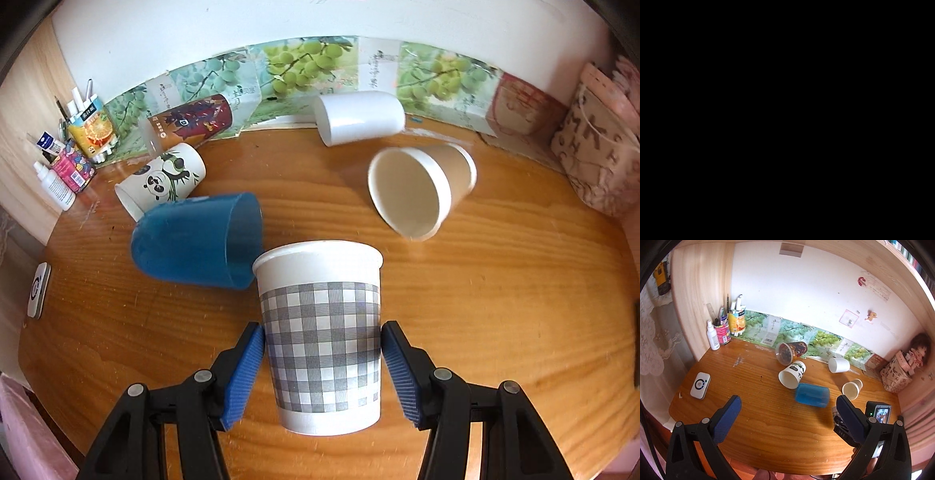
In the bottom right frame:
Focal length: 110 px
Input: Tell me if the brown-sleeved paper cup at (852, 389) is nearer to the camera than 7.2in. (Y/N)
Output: N
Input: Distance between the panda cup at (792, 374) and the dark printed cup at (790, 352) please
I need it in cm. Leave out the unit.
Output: 8.5
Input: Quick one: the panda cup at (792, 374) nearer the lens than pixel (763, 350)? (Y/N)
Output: Y
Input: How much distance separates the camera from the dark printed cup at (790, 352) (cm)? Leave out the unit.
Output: 38.6
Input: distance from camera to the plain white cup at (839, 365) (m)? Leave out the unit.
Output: 0.435
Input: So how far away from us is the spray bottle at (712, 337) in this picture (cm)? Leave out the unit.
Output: 36.4
